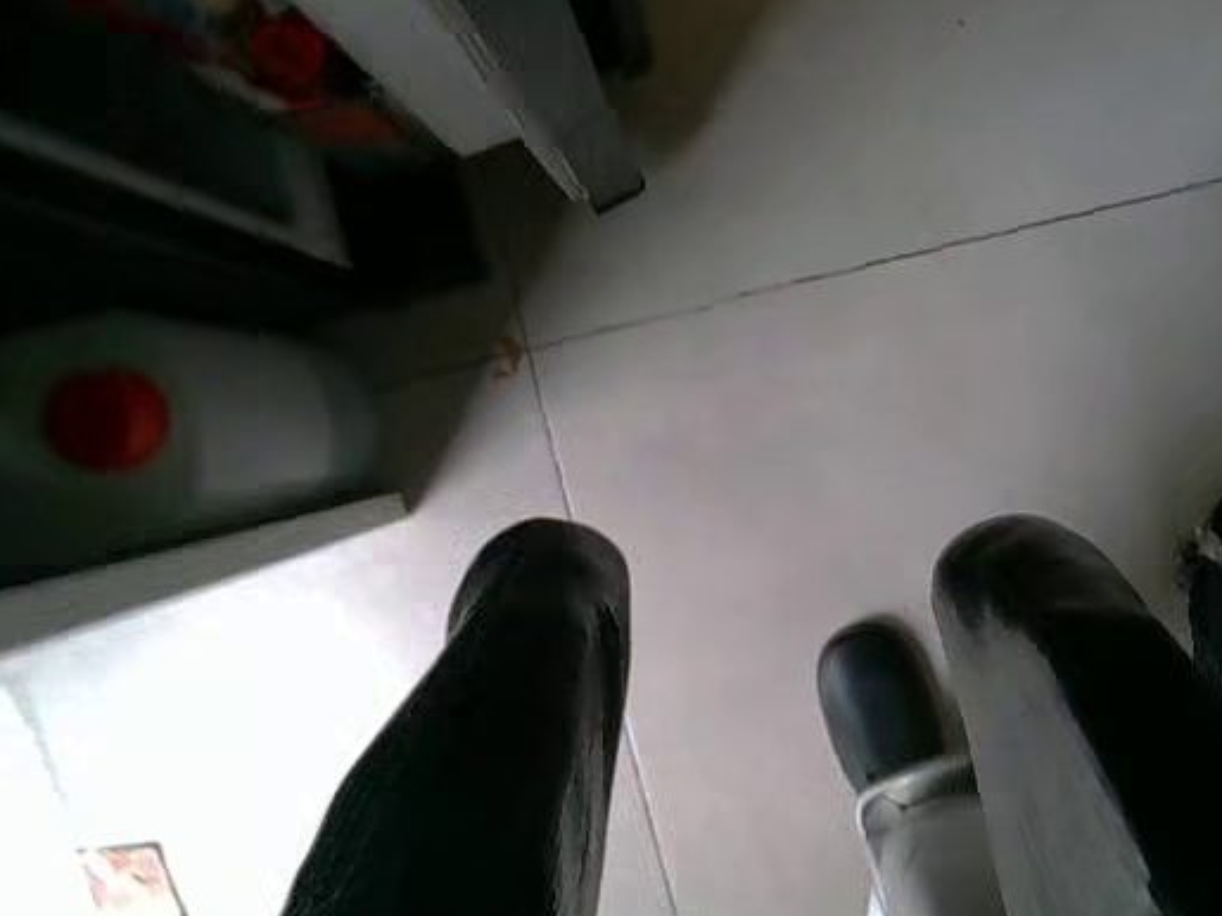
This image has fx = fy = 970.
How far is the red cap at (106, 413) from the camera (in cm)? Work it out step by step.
Real size ≈ 4.8 cm
Opposite edges: (106, 369), (106, 473)
Apparent size = 473 - 369 = 104 px
Distance from the camera = focal length · real size / apparent size = 970 · 4.8 / 104 = 44.8 cm
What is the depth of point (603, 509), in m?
0.680
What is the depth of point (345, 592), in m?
0.705
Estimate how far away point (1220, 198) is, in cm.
64.4
